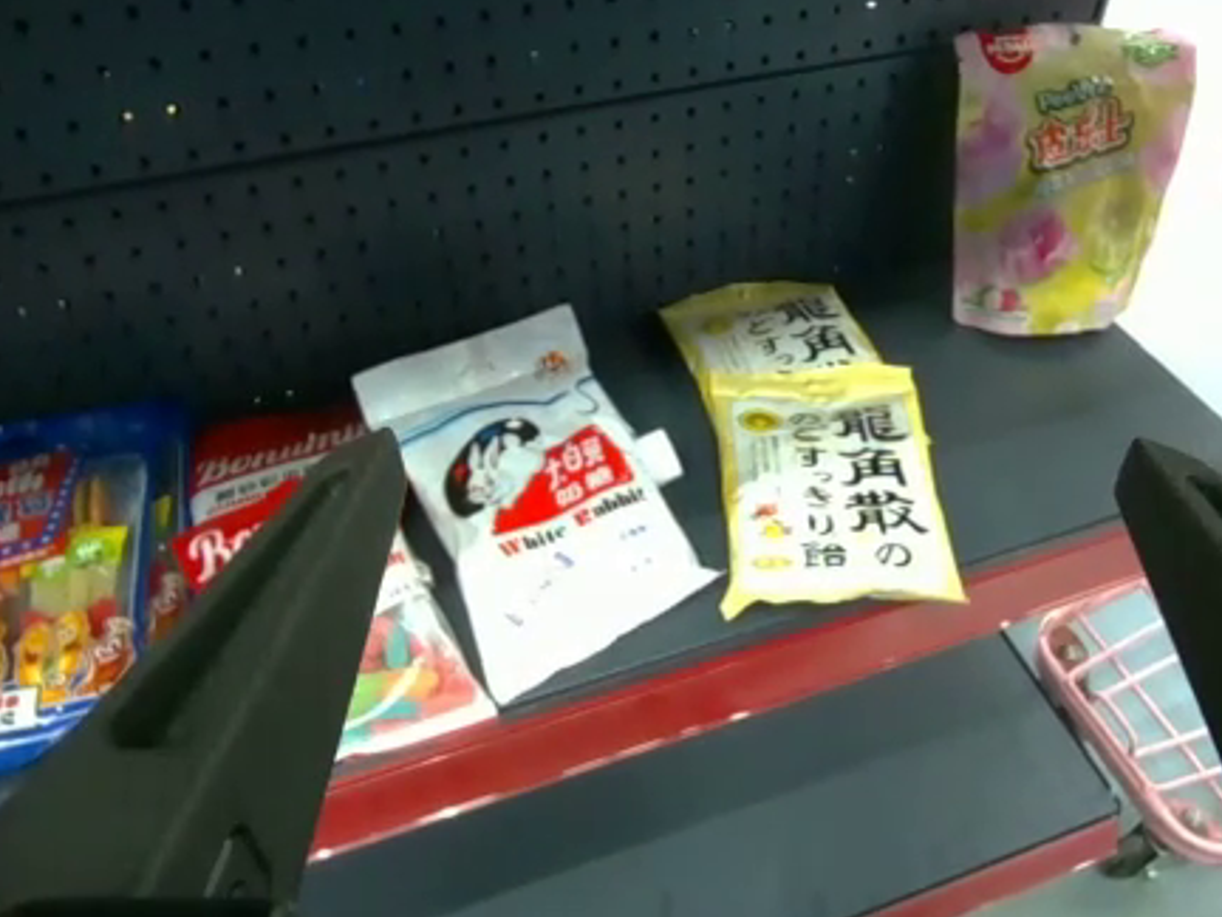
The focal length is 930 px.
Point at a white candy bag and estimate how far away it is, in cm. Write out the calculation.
Position in the image: (533, 482)
Edges: (439, 534), (628, 432)
Apparent size = √((628 − 439)² + (534 − 432)²) = 215 px
True size ≈ 12.2 cm
Depth = focal length × true size ÷ apparent size = 930 × 12.2 ÷ 215 = 52.8 cm
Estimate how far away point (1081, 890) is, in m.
0.921
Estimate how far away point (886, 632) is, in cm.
52.0
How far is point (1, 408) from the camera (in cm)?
56.0
